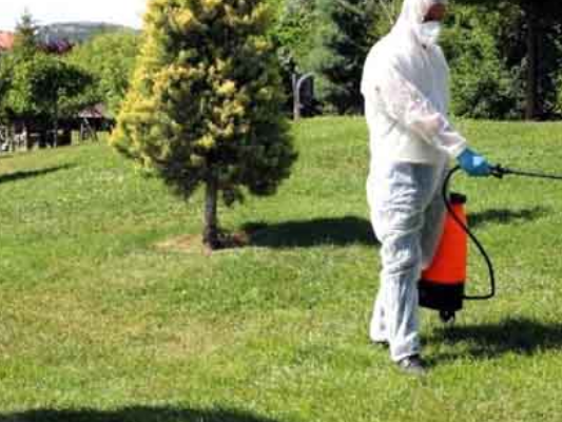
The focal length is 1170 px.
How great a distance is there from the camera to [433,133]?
6.90m

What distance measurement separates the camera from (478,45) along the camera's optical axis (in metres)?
31.4

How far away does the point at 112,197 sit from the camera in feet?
50.7

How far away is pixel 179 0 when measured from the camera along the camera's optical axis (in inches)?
442

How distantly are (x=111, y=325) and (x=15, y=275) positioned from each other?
2355 millimetres

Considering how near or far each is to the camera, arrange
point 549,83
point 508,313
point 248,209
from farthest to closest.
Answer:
1. point 549,83
2. point 248,209
3. point 508,313

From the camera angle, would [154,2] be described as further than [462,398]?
Yes

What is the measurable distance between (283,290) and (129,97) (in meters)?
3.06

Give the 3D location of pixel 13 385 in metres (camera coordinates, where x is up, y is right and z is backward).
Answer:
(-1.06, -1.62, -6.98)

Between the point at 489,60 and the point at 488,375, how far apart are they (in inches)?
971

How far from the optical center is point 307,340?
7.85 m

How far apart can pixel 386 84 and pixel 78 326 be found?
318 cm

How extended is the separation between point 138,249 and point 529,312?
4.67 m

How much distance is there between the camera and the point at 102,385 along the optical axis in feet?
22.9

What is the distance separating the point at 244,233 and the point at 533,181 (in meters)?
3.53

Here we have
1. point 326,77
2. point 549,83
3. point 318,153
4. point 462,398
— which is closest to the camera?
point 462,398

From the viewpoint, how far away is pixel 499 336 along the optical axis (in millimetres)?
7747

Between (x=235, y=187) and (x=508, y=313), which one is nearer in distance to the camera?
(x=508, y=313)

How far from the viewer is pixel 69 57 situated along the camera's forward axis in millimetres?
54941

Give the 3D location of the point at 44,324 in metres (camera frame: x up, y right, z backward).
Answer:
(-0.86, -1.79, -8.78)

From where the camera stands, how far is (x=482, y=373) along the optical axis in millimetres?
6850

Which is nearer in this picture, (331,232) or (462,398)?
(462,398)

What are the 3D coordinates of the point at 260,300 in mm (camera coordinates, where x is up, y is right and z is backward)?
(-714, -162, -9367)
